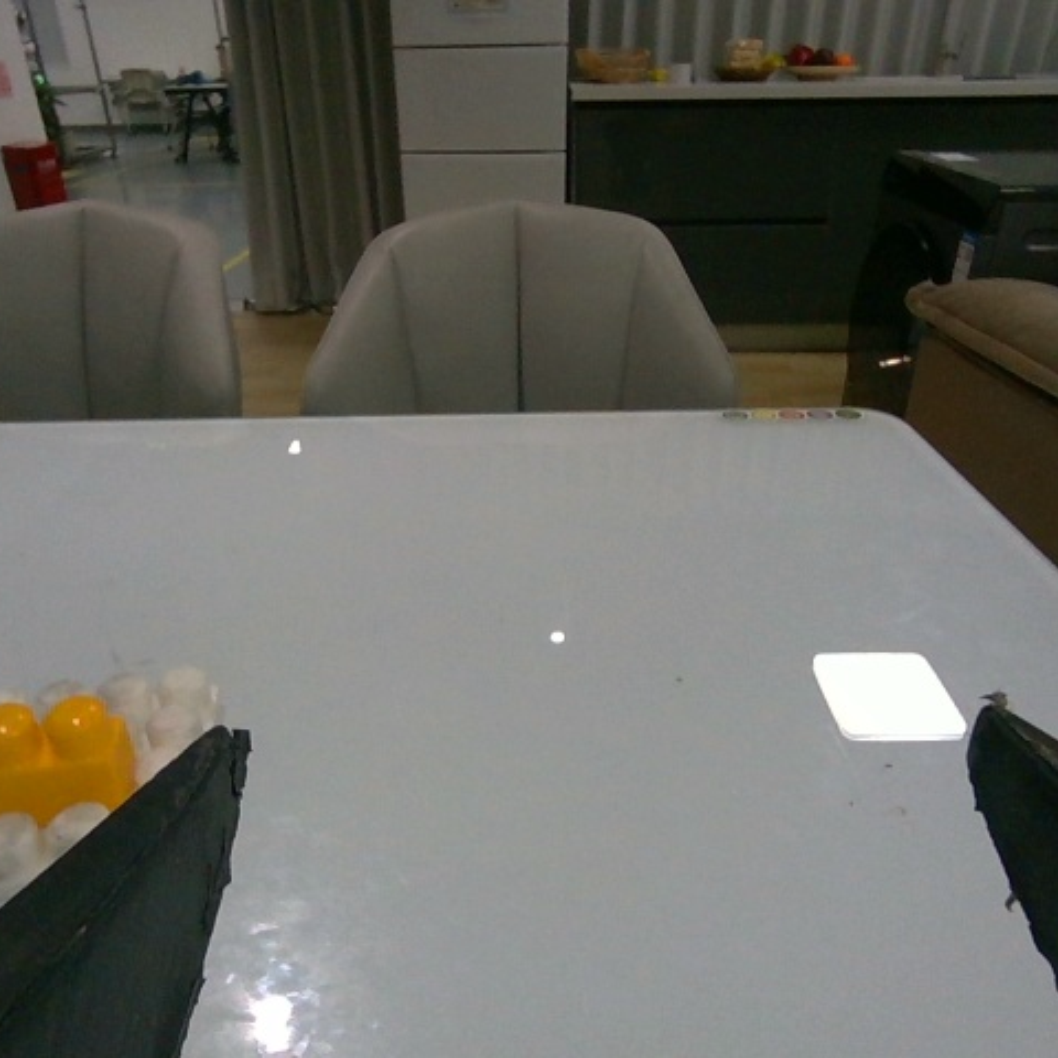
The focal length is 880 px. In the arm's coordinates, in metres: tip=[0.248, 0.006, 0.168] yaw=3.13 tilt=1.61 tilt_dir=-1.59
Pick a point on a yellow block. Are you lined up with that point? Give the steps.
Yellow block: at (38, 770)
Spot straight below the gripper: below the image
Offset right in the image ~ -0.221 m
Offset up in the image ~ 0.220 m
Image right, in the arm's axes = (cos(yaw), sin(yaw)) = (cos(3.13), sin(3.13)) = (-1.000, 0.012)
Image up, in the arm's axes = (-sin(yaw), cos(yaw)) = (-0.012, -1.000)
Move = offset right * image right + offset up * image up = -0.221 * (-1.000, 0.012) + 0.220 * (-0.012, -1.000) = (0.218, -0.223) m
New position = tip + move = (0.248, 0.006) + (0.218, -0.223) = (0.466, -0.217) m
Length of the move = sqrt(0.218**2 + (-0.223)**2) = 0.312 m
Lined up (within 0.02 m)? 0.312 >= 0.02, so no
